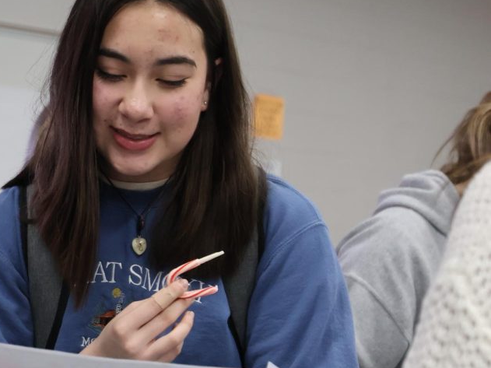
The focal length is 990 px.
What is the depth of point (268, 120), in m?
5.219
